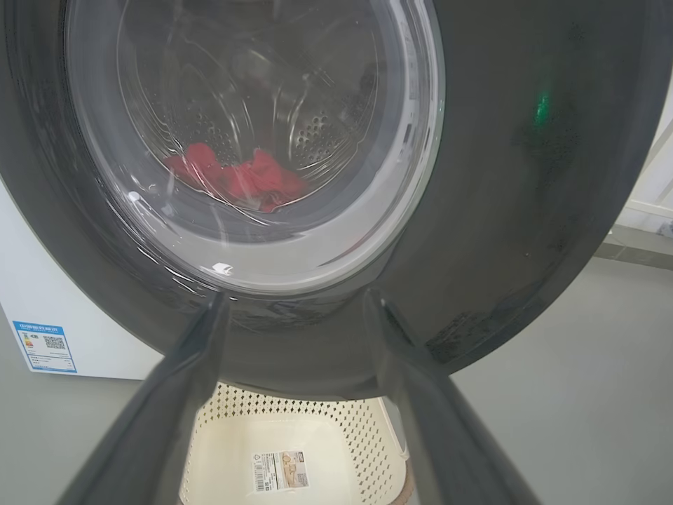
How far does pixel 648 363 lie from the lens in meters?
0.959

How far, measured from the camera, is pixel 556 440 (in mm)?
689

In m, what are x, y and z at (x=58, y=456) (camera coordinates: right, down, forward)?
(-0.385, 0.287, 0.425)

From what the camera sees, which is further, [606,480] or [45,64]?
[606,480]

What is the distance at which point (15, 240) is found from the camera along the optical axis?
352mm

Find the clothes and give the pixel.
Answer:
(240, 179)

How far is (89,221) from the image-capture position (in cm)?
32.4

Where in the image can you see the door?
[514,174]

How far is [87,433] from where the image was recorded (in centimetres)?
45.8

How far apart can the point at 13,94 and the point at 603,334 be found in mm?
1321

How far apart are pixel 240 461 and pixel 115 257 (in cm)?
35.4

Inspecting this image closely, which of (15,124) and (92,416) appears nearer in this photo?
(15,124)

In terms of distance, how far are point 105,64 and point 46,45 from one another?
52 mm

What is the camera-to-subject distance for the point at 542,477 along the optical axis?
2.009 feet

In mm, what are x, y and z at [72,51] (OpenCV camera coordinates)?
(-234, -180, 267)

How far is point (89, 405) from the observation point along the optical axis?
1.611ft

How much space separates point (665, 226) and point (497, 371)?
1.330m

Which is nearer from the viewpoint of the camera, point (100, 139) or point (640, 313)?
point (100, 139)

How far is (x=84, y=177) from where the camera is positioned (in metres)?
0.312
